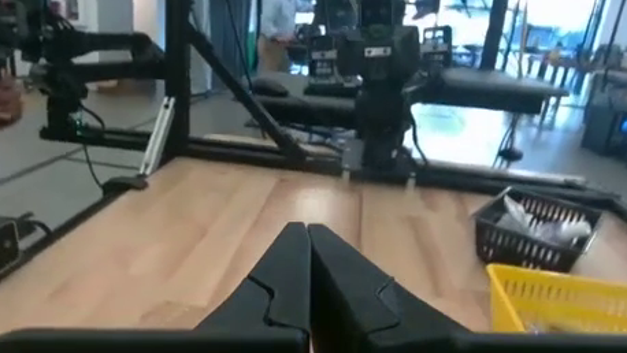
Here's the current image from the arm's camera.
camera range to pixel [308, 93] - 116 cm
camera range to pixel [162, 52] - 74 cm
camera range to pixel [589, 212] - 58 cm
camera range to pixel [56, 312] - 36 cm
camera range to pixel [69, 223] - 51 cm
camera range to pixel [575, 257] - 47 cm
